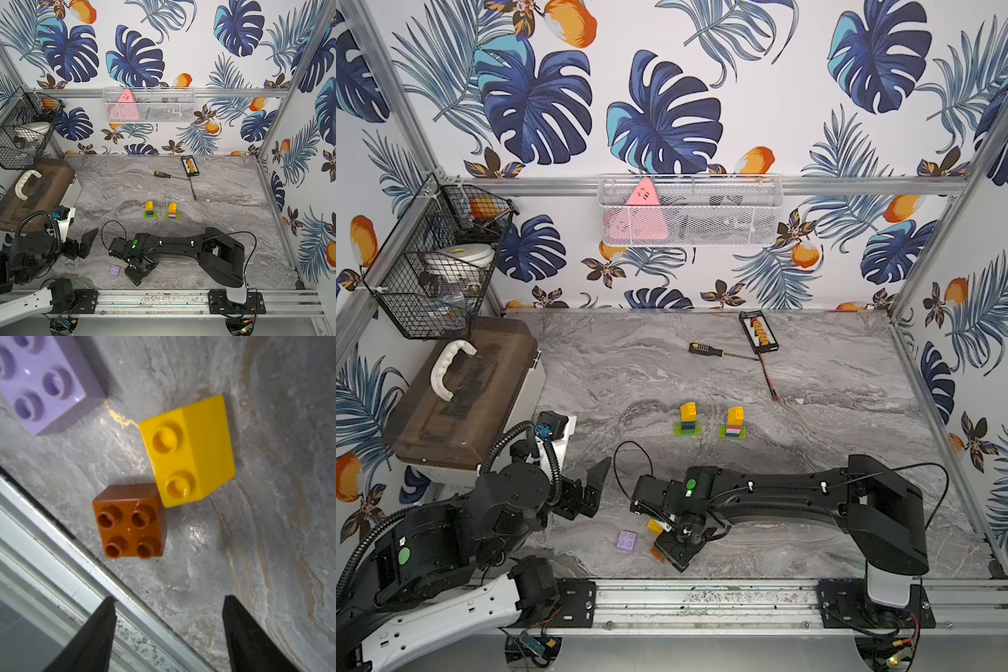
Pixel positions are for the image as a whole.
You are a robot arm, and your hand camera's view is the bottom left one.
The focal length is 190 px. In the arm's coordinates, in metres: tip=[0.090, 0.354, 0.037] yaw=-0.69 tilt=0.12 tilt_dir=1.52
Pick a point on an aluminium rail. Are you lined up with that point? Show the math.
Aluminium rail: at (21, 522)
Spot straight below the gripper: (176, 567)
Gap right in the picture ~ -0.099 m
Gap up in the picture ~ 0.026 m
Picture right, in the arm's axes = (cos(yaw), sin(yaw)) = (cos(-0.69), sin(-0.69)) = (0.771, -0.637)
Picture up, in the arm's axes = (-sin(yaw), cos(yaw)) = (0.637, 0.771)
Move = gap right * picture right + gap up * picture up = -0.099 * (0.771, -0.637) + 0.026 * (0.637, 0.771) = (-0.060, 0.083) m
Goal = tip + move = (0.090, 0.354) + (-0.060, 0.083) = (0.030, 0.437) m
Distance to move = sqrt((-0.060)**2 + 0.083**2) = 0.102 m
Lined up (within 0.02 m)? 0.102 >= 0.02, so no
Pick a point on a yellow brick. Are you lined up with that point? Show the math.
Yellow brick: at (190, 452)
Spot straight below the gripper: (176, 567)
Gap right in the picture ~ 0.006 m
Gap up in the picture ~ 0.073 m
Picture right, in the arm's axes = (cos(yaw), sin(yaw)) = (cos(-0.69), sin(-0.69)) = (0.771, -0.637)
Picture up, in the arm's axes = (-sin(yaw), cos(yaw)) = (0.637, 0.771)
Move = gap right * picture right + gap up * picture up = 0.006 * (0.771, -0.637) + 0.073 * (0.637, 0.771) = (0.051, 0.052) m
Goal = tip + move = (0.090, 0.354) + (0.051, 0.052) = (0.141, 0.406) m
Distance to move = sqrt(0.051**2 + 0.052**2) = 0.073 m
Lined up (within 0.02 m)? 0.073 >= 0.02, so no
